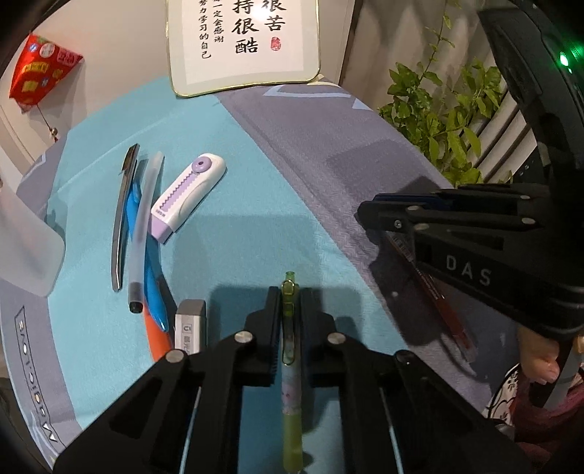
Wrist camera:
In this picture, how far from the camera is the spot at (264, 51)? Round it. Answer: 20 centimeters
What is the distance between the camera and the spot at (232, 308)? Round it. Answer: 12 centimeters
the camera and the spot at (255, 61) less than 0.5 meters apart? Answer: yes
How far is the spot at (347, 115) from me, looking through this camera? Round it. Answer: 21 centimeters
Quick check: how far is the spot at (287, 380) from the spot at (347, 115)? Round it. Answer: 25 centimeters
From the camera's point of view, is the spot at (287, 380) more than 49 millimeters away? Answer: yes
